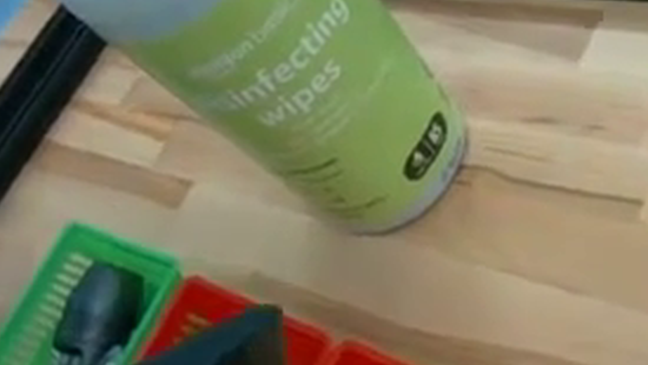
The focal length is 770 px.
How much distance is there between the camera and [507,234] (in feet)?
1.330

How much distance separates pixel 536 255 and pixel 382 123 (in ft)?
0.342

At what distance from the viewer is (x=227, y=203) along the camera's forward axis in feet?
1.779

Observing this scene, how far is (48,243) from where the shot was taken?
2.074ft

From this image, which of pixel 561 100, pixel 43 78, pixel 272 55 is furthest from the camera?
pixel 43 78

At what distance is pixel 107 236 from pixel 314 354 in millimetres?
168

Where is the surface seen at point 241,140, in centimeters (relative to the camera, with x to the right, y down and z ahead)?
(-3.7, -2.0, 38.5)

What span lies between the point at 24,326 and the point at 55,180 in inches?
7.51

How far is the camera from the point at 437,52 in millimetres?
505

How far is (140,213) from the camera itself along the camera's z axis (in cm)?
58.9

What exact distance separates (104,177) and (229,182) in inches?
5.17

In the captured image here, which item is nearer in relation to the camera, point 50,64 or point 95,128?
point 95,128

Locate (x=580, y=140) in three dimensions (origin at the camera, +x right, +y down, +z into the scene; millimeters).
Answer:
(141, -24, 408)

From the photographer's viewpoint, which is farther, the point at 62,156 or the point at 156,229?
the point at 62,156

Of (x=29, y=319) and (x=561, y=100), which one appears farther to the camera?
(x=29, y=319)

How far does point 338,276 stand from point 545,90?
0.164 metres

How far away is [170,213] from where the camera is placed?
0.571 meters

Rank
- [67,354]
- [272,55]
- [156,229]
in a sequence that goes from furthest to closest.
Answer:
[156,229], [67,354], [272,55]

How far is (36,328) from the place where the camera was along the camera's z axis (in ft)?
1.672

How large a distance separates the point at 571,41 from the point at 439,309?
0.594ft

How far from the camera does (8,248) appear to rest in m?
0.657

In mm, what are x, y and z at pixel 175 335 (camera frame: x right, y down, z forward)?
(-77, 83, 437)

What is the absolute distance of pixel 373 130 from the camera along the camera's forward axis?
38.9 centimetres
